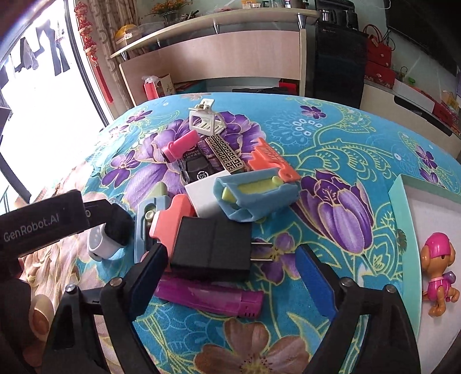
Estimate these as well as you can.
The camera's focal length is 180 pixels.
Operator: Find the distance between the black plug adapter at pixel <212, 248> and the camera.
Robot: 110 millimetres
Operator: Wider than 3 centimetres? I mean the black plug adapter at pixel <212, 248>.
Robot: yes
